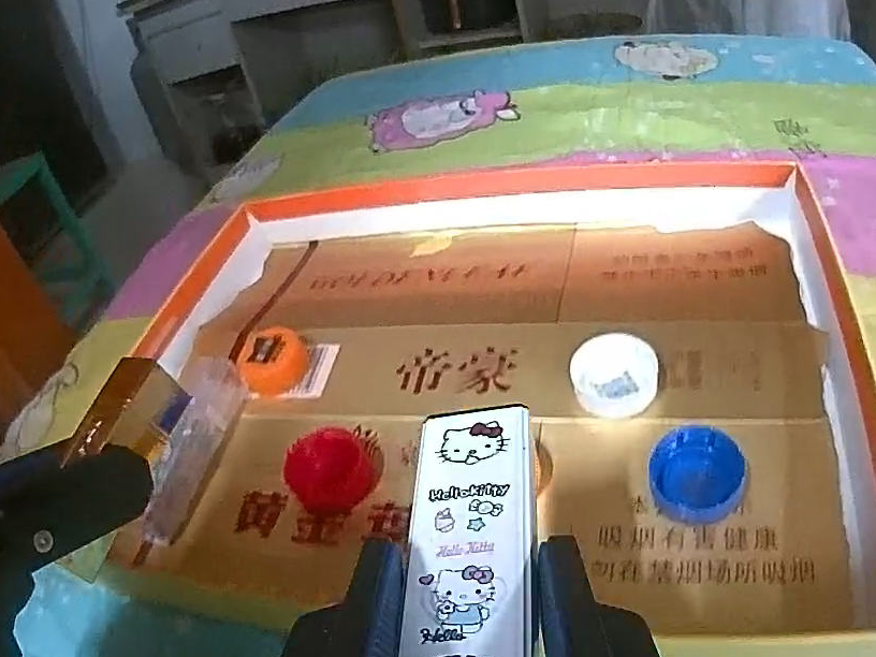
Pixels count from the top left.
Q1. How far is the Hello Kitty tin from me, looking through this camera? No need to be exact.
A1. 0.12 m

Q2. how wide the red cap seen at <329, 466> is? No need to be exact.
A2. 0.03 m

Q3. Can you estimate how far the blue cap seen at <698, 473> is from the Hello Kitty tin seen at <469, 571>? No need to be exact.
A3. 0.10 m

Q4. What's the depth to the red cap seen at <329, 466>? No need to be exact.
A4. 0.23 m

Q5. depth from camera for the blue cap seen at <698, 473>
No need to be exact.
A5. 0.19 m

